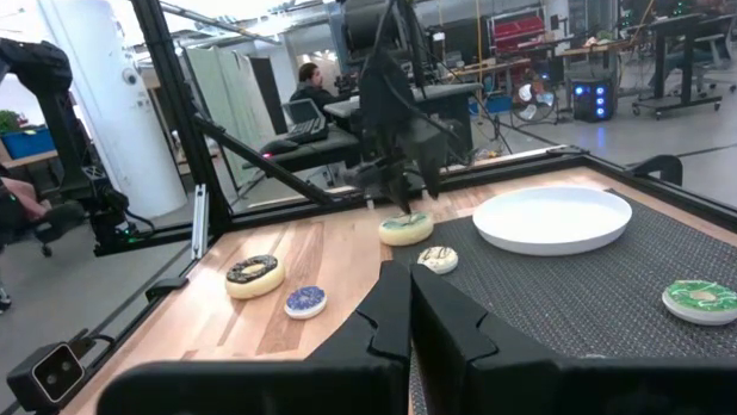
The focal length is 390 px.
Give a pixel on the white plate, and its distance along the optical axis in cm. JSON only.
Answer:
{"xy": [552, 218], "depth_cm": 53.1}

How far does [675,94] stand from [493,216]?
4356 mm

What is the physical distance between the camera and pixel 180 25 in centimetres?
350.1

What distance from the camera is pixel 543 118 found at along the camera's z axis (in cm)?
387.4

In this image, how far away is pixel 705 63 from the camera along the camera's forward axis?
12.186 ft

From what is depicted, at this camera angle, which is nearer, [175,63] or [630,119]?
[175,63]

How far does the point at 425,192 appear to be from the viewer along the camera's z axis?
2.481ft

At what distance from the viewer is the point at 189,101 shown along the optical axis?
72.4cm

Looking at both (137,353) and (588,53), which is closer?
(137,353)

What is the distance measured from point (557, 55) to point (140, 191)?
12.797 feet

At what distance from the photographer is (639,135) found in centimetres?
312.9

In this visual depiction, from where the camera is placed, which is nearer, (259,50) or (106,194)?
(106,194)

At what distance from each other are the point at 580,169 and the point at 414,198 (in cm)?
31.6

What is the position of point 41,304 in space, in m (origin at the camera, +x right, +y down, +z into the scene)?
(-1.994, 0.592, 2.365)

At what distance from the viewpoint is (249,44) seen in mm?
3732

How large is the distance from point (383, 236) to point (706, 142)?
3.199 meters

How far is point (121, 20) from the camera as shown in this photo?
3.081 metres

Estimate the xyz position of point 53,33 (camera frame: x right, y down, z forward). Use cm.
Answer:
(-227.0, -124.8, 281.7)
